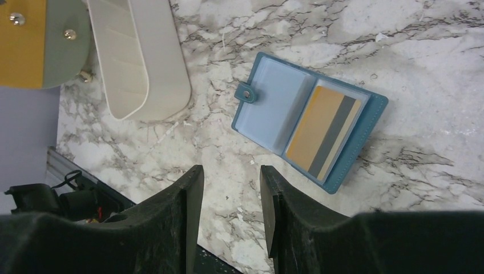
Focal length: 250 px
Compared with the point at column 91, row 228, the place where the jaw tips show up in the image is higher.
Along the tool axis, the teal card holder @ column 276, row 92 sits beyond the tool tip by 14 centimetres.
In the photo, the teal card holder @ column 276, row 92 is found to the right of the gripper.
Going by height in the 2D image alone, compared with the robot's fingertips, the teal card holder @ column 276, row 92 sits higher.
